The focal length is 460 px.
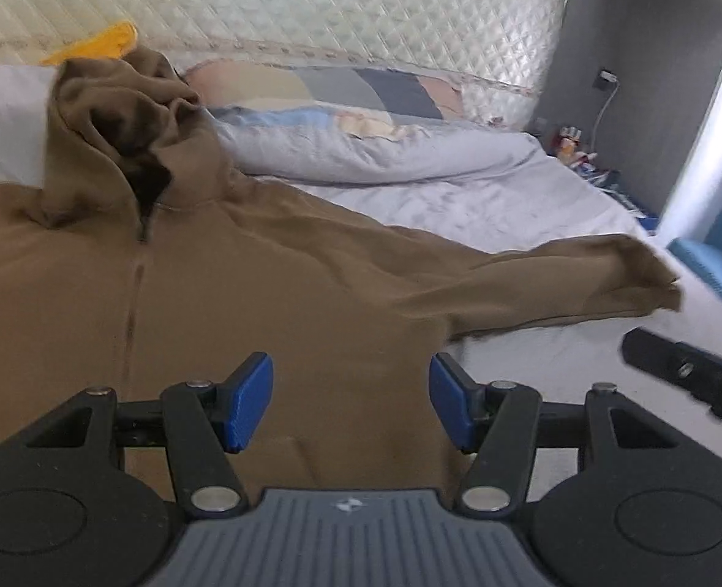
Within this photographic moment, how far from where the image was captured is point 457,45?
113.7 centimetres

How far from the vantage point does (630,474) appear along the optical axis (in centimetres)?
6.3

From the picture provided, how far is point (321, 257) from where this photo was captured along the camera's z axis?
576mm

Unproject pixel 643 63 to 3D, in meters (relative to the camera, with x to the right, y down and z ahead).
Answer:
(1.027, -0.811, 1.287)

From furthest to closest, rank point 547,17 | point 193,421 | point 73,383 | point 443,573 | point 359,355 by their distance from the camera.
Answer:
point 547,17 > point 359,355 > point 73,383 > point 193,421 > point 443,573

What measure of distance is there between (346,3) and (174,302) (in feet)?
2.903

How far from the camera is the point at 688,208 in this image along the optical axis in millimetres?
1439

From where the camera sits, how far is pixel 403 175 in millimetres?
823

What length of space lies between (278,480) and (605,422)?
0.955 feet

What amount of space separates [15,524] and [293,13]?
112.0 cm

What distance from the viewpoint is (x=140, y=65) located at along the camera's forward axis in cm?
58.8

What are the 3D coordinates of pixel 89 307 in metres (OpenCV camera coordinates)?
(-0.277, 0.017, 0.413)

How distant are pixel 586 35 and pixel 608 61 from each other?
0.542ft

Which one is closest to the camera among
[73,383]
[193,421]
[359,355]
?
[193,421]

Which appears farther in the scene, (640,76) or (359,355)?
(640,76)

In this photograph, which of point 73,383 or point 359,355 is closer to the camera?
point 73,383

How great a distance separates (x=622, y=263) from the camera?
0.714 m

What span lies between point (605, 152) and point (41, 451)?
181.3 cm

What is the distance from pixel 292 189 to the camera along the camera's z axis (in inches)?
26.14

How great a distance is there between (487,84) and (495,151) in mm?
435

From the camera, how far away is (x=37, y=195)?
0.509m

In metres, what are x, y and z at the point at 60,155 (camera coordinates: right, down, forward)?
(-0.393, -0.175, 0.491)

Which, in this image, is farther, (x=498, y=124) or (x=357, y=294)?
(x=498, y=124)
